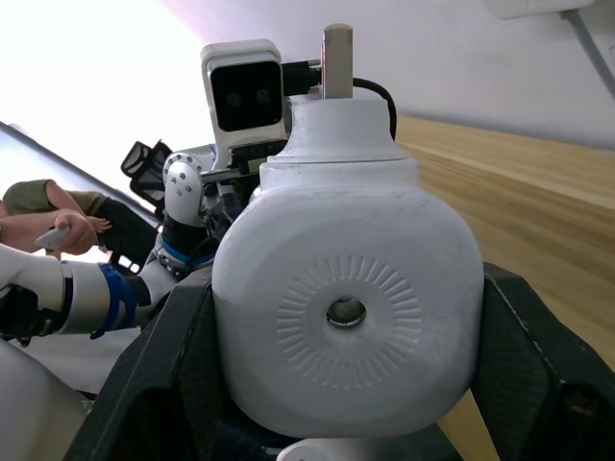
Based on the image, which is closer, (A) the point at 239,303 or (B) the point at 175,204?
(A) the point at 239,303

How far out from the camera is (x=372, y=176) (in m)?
0.077

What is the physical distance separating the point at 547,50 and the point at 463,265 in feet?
1.088

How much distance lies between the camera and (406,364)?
79mm

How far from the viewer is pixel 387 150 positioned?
0.262 feet

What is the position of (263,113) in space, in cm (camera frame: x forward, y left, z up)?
(23.1, 2.7, 7.0)

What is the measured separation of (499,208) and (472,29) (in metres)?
0.184

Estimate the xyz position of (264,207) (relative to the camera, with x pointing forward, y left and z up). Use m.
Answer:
(0.075, 0.009, 0.004)

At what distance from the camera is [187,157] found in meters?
0.320

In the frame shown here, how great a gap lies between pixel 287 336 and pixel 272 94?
0.600 ft

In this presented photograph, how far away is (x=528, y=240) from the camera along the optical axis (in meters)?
0.358

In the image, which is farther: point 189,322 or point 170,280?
point 170,280

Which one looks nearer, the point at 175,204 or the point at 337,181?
the point at 337,181

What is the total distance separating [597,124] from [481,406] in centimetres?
38.9

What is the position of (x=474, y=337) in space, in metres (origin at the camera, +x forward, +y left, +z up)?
(0.079, -0.035, -0.023)

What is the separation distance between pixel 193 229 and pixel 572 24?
0.345 meters

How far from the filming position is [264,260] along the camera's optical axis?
0.242 feet

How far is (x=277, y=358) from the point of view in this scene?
0.078 m

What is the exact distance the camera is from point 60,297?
0.302 meters

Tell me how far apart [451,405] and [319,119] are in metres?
0.068

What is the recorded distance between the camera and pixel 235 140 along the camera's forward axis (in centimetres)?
23.3
